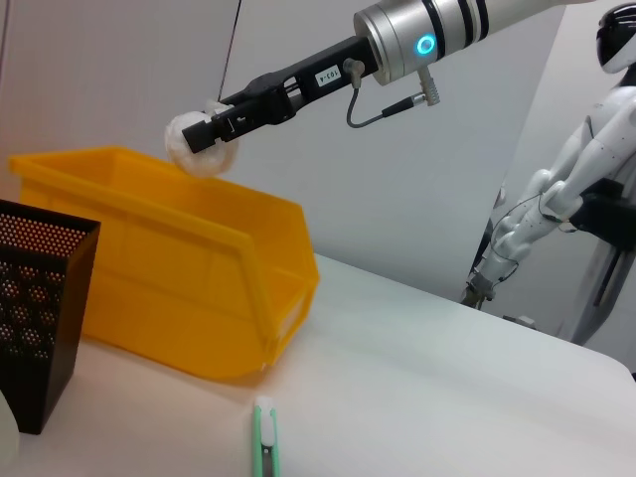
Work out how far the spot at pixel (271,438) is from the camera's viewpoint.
38 centimetres
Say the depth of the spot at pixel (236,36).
82 centimetres
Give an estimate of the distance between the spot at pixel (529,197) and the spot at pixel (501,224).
13 centimetres
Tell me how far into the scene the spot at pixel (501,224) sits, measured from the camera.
203 centimetres
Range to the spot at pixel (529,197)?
203 centimetres
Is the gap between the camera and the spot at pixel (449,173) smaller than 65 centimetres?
no
